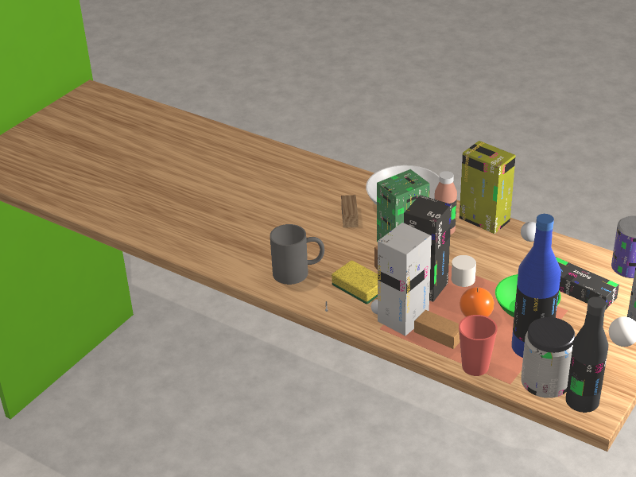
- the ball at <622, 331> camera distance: 212 cm.
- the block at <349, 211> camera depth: 248 cm.
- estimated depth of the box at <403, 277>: 212 cm.
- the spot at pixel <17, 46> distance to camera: 281 cm.
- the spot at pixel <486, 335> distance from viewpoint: 211 cm.
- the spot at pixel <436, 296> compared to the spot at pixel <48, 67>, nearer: The spot at pixel <436, 296>.
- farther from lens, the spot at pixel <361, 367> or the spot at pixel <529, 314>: The spot at pixel <361, 367>.
